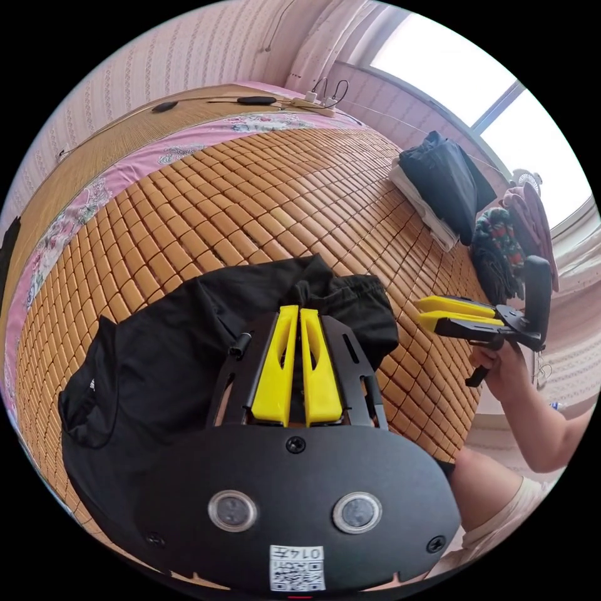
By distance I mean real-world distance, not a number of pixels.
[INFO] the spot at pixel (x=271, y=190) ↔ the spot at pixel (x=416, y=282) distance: 30 cm
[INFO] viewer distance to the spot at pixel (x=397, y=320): 24 cm
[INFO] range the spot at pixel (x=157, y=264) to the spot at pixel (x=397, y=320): 33 cm
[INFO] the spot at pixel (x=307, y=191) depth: 27 cm
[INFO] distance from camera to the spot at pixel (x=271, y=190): 24 cm
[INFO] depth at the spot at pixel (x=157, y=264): 17 cm
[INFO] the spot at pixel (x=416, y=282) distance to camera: 28 cm
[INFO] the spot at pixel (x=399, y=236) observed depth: 30 cm
